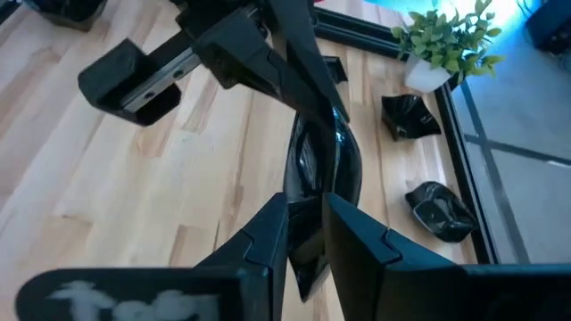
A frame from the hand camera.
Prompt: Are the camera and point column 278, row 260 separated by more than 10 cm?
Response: no

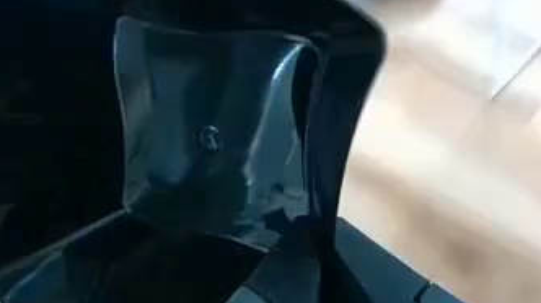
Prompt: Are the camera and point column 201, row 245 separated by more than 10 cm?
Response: yes

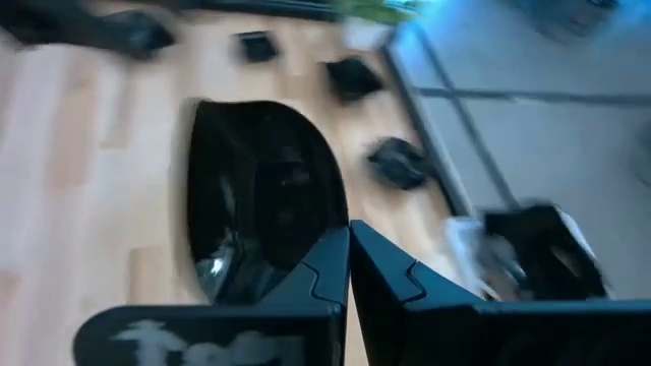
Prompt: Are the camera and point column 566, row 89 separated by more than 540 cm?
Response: no

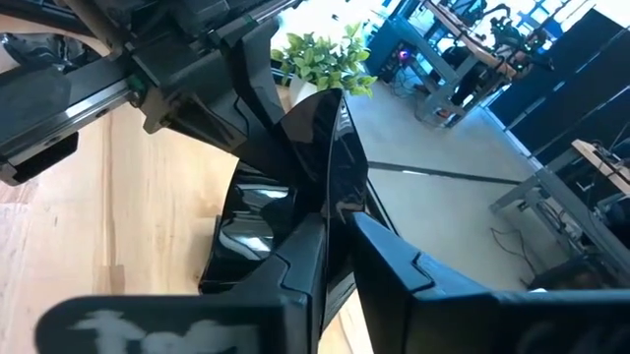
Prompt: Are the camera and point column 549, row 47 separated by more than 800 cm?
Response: no

